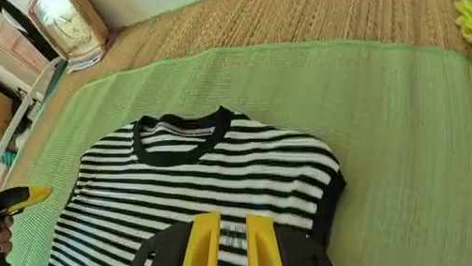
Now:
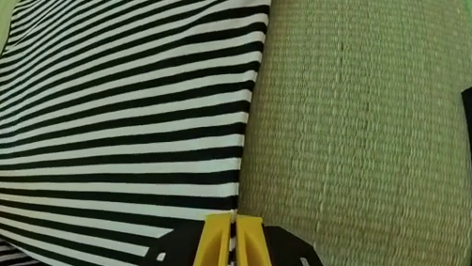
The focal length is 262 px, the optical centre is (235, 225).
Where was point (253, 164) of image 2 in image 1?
out of view
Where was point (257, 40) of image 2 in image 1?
out of view
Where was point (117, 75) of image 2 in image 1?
out of view
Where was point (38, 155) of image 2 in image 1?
out of view
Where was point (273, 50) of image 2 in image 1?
out of view
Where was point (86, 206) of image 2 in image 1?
out of view
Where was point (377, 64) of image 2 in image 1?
out of view
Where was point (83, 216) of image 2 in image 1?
out of view
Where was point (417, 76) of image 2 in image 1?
out of view
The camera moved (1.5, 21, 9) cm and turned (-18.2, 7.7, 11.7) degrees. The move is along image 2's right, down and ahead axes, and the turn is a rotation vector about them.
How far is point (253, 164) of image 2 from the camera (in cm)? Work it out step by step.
Same point in image 1: out of view, so can't triangulate
Depth ~ 19.2 cm
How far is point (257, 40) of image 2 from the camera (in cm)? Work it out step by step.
Same point in image 1: out of view, so can't triangulate
Depth ~ 17.7 cm
